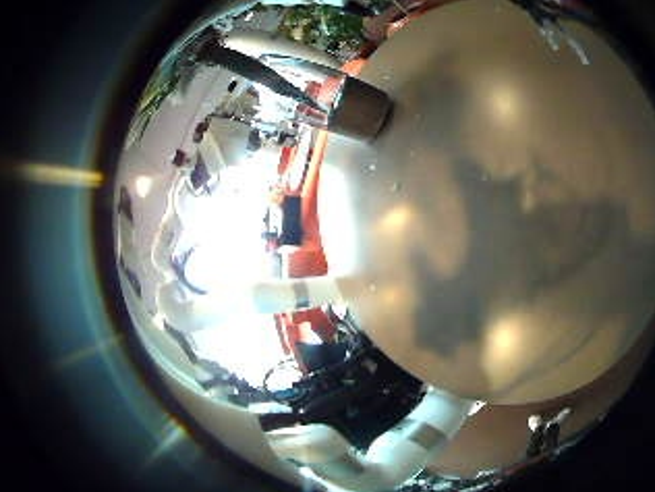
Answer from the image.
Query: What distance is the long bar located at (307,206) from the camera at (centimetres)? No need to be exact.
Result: 108 cm
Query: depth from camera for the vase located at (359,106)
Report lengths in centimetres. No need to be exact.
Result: 19 cm
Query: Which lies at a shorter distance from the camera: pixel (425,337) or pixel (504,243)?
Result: pixel (504,243)
